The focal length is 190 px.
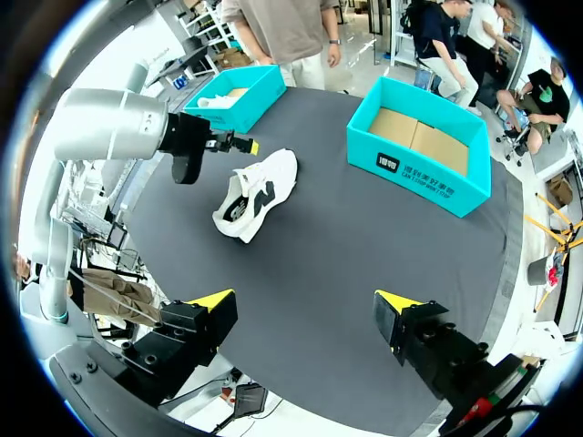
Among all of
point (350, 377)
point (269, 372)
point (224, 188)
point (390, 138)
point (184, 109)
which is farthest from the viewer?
point (184, 109)

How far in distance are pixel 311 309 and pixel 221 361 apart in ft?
2.40

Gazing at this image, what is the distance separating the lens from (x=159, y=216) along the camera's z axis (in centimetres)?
62.2

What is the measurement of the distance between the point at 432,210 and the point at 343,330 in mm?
374

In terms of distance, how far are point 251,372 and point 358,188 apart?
0.58 m

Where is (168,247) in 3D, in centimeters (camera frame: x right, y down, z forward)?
(-50.2, 8.4, 56.2)

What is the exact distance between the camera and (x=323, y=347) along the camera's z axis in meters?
0.38

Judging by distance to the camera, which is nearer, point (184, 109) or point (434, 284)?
point (434, 284)

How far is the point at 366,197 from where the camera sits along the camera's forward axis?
0.47 m

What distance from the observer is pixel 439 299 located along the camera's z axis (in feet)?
1.17

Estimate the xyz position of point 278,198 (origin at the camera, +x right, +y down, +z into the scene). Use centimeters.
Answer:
(-7.3, -6.9, 49.9)

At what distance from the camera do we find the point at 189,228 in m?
0.56

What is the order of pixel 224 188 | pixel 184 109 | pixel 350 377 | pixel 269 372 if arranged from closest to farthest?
pixel 350 377, pixel 269 372, pixel 224 188, pixel 184 109

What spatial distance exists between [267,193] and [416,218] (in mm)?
386

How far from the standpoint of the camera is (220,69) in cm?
120.5

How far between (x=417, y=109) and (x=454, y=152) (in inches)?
7.28

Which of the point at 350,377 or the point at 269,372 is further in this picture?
the point at 269,372

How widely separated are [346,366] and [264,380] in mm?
221

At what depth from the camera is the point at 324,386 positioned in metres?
0.35

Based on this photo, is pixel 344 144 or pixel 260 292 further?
pixel 344 144

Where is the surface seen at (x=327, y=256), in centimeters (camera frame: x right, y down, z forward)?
(5.1, 7.6, 44.8)

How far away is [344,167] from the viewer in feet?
1.68

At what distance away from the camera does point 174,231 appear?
0.57 meters
